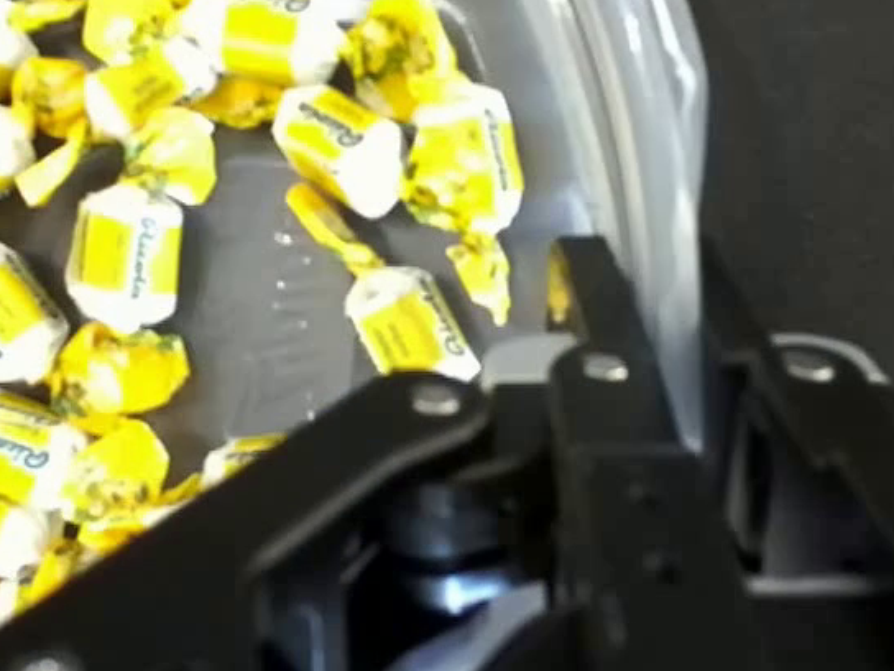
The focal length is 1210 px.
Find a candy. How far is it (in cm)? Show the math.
Position in the image: (342, 143)
Endpoints: (277, 112), (401, 182)
Size in the image = sqrt((401 - 277)^2 + (182 - 112)^2) = 142 px
Actual size ≈ 2.4 cm
Depth = focal length * actual size / size in the image = 1210 * 2.4 / 142 = 20.5 cm
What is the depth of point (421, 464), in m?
0.113
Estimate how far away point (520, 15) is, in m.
0.200
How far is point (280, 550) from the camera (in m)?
0.098
